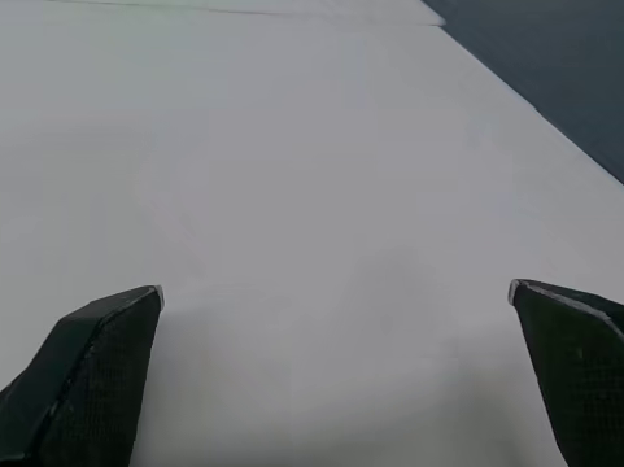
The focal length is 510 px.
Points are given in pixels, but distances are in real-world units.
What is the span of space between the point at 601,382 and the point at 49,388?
7.5 cm

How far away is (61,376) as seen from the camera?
6.3cm

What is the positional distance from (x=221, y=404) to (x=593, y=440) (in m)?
0.065

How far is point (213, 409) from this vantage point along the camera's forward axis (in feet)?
0.327

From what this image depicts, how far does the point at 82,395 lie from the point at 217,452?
0.123 feet

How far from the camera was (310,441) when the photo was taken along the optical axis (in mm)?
101

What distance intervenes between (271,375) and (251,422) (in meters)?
0.012

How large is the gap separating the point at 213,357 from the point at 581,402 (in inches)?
2.71

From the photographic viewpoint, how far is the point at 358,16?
30.3cm

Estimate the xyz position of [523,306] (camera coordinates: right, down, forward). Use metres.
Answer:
(0.040, 0.014, 0.099)

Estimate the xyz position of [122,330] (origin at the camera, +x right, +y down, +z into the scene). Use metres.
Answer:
(-0.030, 0.015, 0.079)

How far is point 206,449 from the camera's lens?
0.094 meters

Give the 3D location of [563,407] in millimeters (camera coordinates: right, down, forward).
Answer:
(41, 28, 84)

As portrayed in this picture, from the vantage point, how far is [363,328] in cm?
12.4

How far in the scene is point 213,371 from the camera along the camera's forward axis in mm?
105

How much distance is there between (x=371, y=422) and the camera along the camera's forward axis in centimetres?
10.9

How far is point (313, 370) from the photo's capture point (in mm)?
113

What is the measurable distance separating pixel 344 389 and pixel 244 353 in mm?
23
